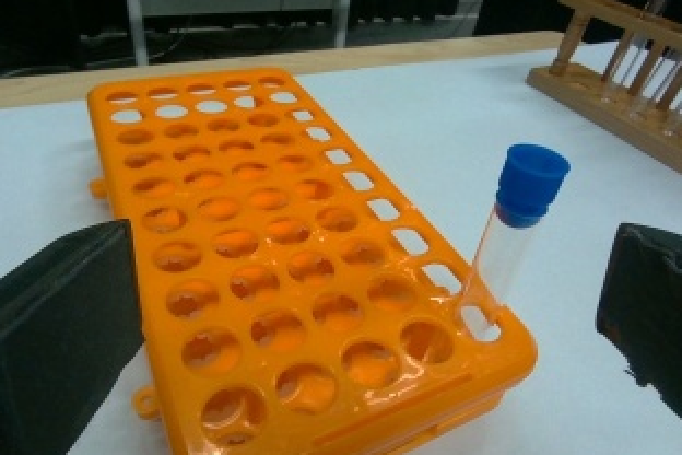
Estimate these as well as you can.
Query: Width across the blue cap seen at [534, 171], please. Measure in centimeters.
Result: The breadth of the blue cap seen at [534, 171] is about 1.5 cm.
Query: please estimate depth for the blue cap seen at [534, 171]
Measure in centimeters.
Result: The blue cap seen at [534, 171] sits 12.2 cm from the camera.
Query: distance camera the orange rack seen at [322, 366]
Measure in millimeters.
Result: The orange rack seen at [322, 366] lies at roughly 149 mm from the camera.
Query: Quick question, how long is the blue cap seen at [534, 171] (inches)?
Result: The longest side of the blue cap seen at [534, 171] is approximately 0.9 in.
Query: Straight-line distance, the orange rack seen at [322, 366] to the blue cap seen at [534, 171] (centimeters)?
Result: The distance from the orange rack seen at [322, 366] to the blue cap seen at [534, 171] is 8.4 cm.
